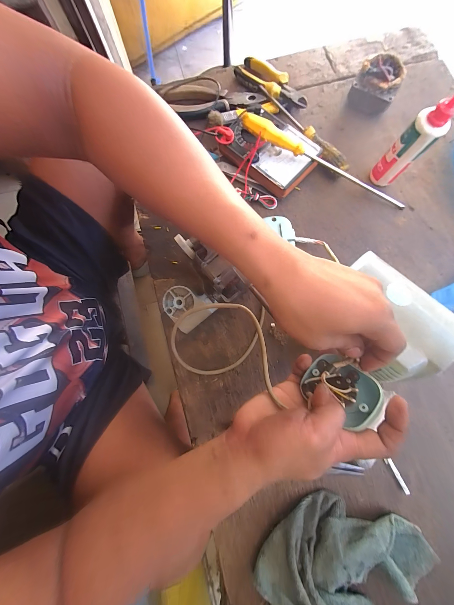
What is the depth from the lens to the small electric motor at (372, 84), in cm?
40.4
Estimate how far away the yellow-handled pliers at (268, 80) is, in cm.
42.3
